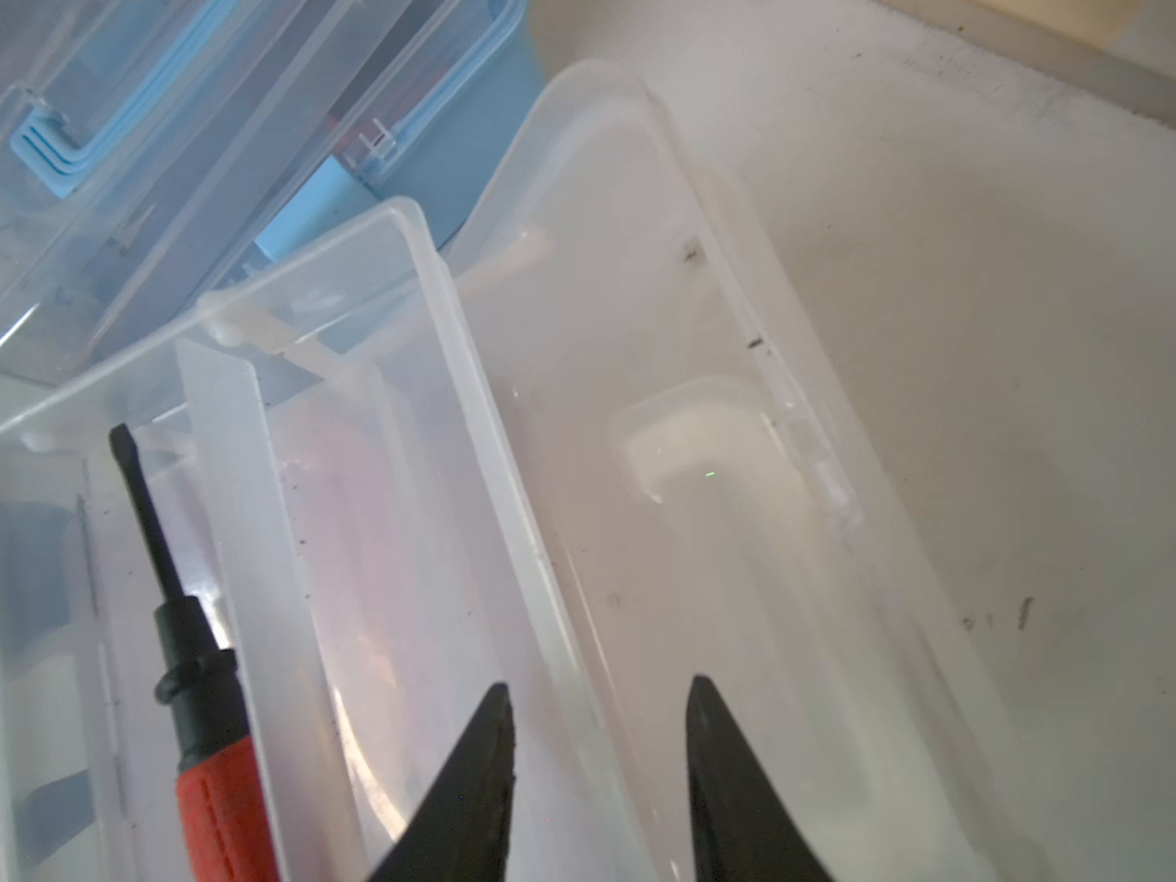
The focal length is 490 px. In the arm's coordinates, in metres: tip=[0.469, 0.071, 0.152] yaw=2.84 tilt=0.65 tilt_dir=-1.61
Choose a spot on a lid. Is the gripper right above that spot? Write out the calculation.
Lid: pixel (96, 157)
Spot straight below the gripper: (640, 605)
Gap right in the picture: about -0.181 m
Gap up in the picture: about 0.153 m
Picture right, in the arm's axes = (cos(yaw), sin(yaw)) = (cos(2.84), sin(2.84)) = (-0.955, 0.297)
Picture up, in the arm's axes = (-sin(yaw), cos(yaw)) = (-0.297, -0.955)
Move = gap right * picture right + gap up * picture up = -0.181 * (-0.955, 0.297) + 0.153 * (-0.297, -0.955) = (0.127, -0.200) m
New position = tip + move = (0.469, 0.071) + (0.127, -0.200) = (0.596, -0.129) m
Length of the move = sqrt(0.127^2 + (-0.200)^2) = 0.237 m
Lined up (within 0.02 m)? 0.237 >= 0.02, so no
